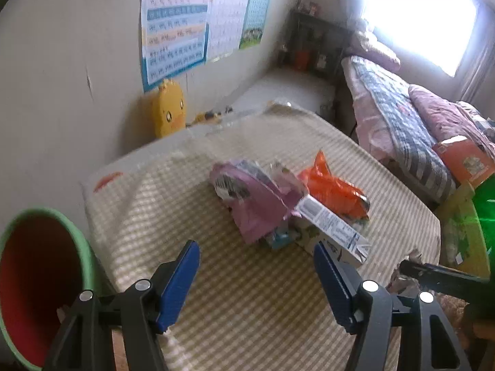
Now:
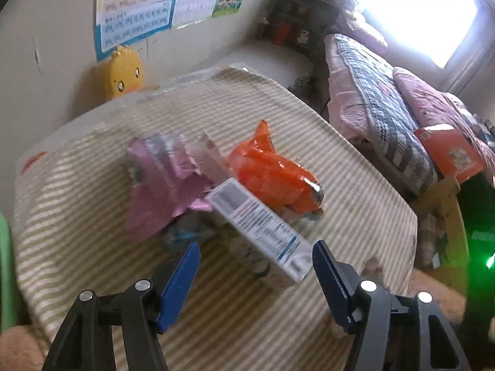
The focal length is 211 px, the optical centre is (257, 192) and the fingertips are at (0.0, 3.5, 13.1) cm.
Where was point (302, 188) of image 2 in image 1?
[355, 199]
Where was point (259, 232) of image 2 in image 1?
[333, 230]
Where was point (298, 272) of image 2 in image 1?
[361, 256]
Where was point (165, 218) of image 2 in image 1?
[273, 223]
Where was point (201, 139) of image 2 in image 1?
[274, 166]
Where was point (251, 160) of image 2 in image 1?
[314, 182]
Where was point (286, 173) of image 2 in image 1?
[342, 189]
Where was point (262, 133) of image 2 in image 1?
[320, 160]
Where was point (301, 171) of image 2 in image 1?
[352, 187]
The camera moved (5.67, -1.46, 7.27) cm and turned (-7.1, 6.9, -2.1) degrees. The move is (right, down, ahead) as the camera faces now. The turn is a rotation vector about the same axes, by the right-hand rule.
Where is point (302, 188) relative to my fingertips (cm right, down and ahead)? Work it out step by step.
Match in image 1: (355, 199)
Lens distortion: too large to triangulate
Depth by eye ~ 20.9 cm
Right of the camera = (x - centre x) * depth / focal length = (302 - 257) * 20.9 / 211 = 4.5 cm
Down from the camera = (y - centre y) * depth / focal length = (188 - 192) * 20.9 / 211 = -0.4 cm
From the fingertips = (right, down, depth) - fingertips = (4.5, -0.4, 20.9) - (0.0, 3.5, 13.1) = (4.5, -3.9, 7.8) cm
Between the fingers? no
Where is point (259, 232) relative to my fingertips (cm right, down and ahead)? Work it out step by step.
Match in image 1: (333, 230)
Lens distortion: too large to triangulate
Depth by eye ~ 17.0 cm
Right of the camera = (x - centre x) * depth / focal length = (259 - 257) * 17.0 / 211 = 0.2 cm
Down from the camera = (y - centre y) * depth / focal length = (232 - 192) * 17.0 / 211 = 3.2 cm
From the fingertips = (right, down, depth) - fingertips = (0.2, 3.2, 17.0) - (0.0, 3.5, 13.1) = (0.2, -0.3, 3.9) cm
Between the fingers? no
